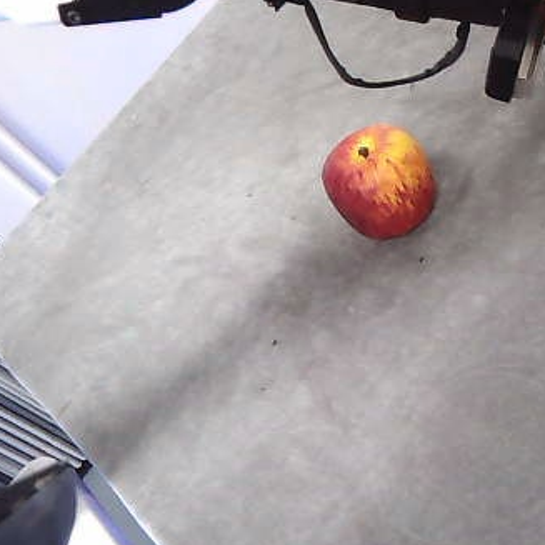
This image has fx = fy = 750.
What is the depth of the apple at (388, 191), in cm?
51.1
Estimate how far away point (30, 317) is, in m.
0.738
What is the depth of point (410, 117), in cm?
59.8
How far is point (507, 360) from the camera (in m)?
0.426
